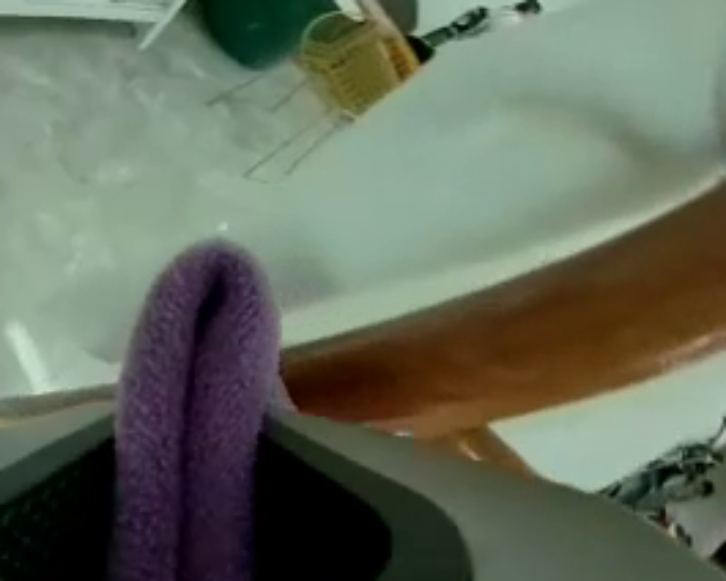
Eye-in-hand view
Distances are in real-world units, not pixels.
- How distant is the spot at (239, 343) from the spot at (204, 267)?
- 1.9 cm
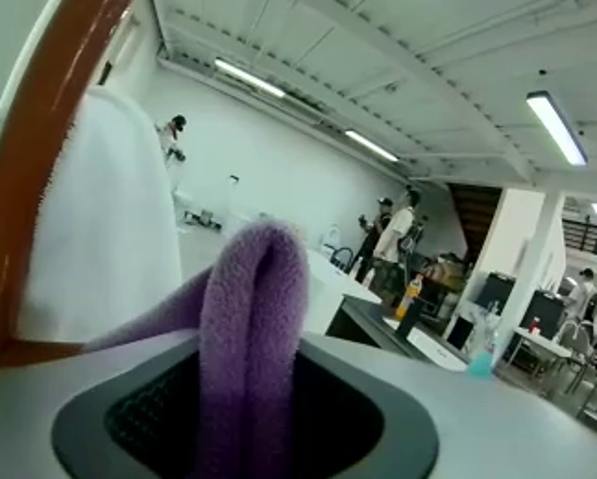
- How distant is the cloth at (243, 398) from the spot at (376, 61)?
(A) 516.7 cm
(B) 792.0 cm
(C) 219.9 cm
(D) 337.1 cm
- D
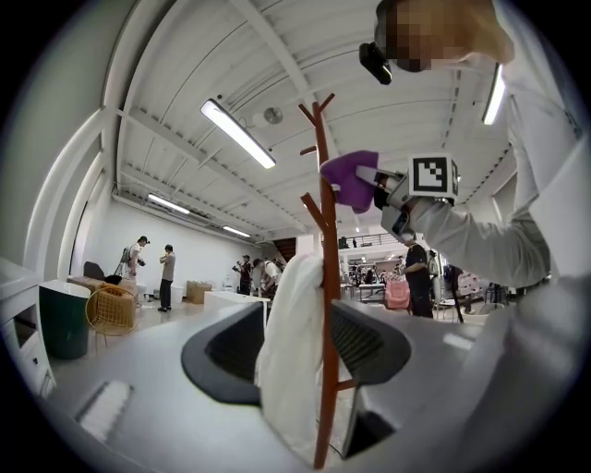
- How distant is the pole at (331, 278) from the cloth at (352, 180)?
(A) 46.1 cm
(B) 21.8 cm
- B
